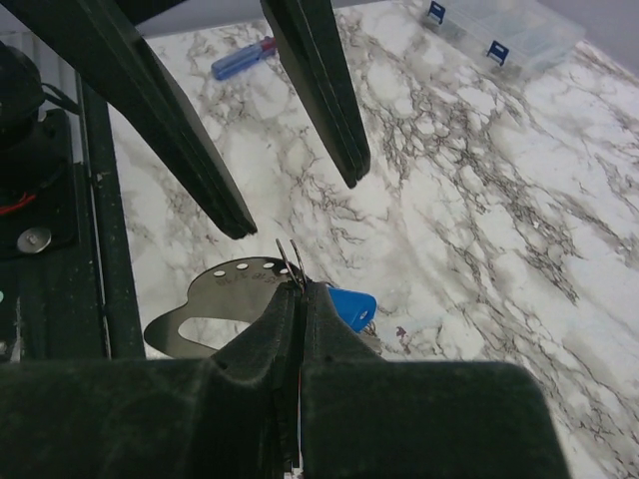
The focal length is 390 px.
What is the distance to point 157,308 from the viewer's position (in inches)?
13.49

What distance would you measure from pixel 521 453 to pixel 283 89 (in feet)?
1.735

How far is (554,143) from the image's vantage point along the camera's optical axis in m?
0.476

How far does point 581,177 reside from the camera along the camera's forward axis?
0.448m

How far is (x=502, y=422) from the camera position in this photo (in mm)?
29

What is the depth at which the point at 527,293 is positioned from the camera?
1.198ft

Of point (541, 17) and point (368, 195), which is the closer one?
point (368, 195)

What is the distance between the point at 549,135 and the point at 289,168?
328 mm

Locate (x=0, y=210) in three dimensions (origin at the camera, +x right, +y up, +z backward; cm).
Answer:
(-31.4, 3.2, -37.7)

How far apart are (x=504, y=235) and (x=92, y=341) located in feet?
1.305

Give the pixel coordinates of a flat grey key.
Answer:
[216,299]

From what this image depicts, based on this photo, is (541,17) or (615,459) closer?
(615,459)

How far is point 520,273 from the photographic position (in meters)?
0.376

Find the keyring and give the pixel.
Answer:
(289, 257)

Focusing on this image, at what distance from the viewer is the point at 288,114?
0.482 meters

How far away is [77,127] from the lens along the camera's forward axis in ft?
1.502

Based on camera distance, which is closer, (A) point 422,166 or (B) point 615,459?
(B) point 615,459

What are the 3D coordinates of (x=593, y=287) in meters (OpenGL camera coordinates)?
(0.260, -0.044, -0.372)

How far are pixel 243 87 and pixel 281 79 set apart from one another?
0.052 meters
